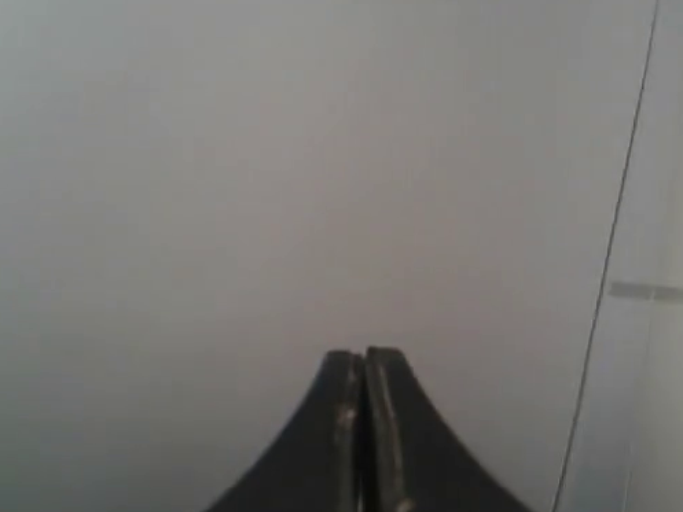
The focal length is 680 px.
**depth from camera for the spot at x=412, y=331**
86.2 cm

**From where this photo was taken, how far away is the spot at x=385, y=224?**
82.3 cm

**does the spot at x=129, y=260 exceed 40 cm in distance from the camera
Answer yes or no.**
yes

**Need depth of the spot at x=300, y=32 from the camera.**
75.8 cm

